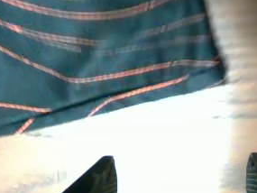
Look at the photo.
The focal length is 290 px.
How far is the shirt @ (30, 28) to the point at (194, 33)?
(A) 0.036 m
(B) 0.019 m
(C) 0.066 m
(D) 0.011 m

C

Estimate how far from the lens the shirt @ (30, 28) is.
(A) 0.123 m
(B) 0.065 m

A

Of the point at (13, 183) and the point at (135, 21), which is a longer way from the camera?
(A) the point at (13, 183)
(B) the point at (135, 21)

A

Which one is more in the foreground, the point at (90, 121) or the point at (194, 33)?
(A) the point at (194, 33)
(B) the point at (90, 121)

A

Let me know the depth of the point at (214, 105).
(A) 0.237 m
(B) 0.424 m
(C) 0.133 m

C

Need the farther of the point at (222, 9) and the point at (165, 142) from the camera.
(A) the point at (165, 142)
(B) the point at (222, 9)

A

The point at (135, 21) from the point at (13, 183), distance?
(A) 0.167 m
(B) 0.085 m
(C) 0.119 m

C

